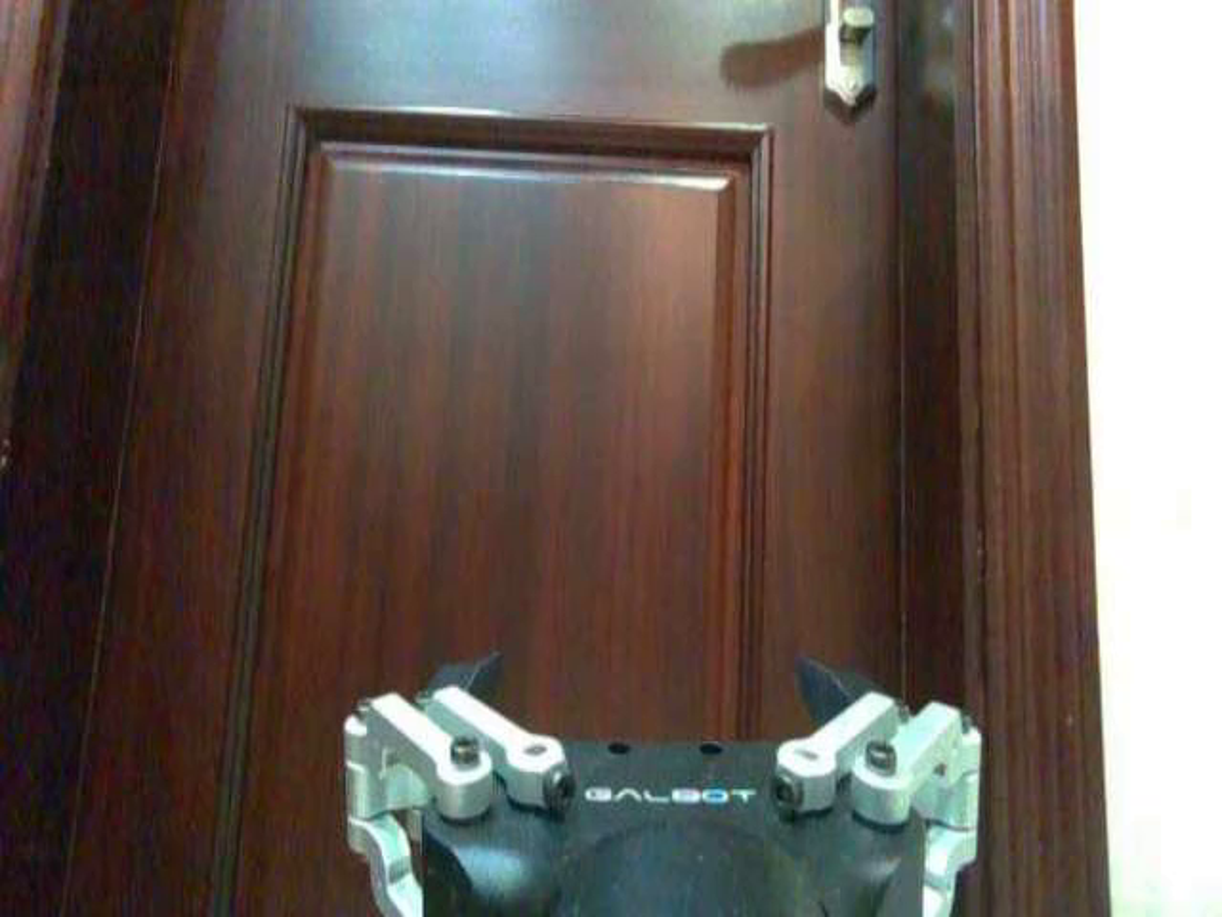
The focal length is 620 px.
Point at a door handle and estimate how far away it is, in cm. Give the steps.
Location: (850, 77)
Endpoints: (825, 55), (875, 55)
Size in the image = 875 − 825 = 50 px
Physical size ≈ 4.3 cm
Distance = focal length × physical size ÷ size in the image = 620 × 4.3 ÷ 50 = 53.3 cm
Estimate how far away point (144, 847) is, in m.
0.492
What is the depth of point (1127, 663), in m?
0.405
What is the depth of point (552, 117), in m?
0.565
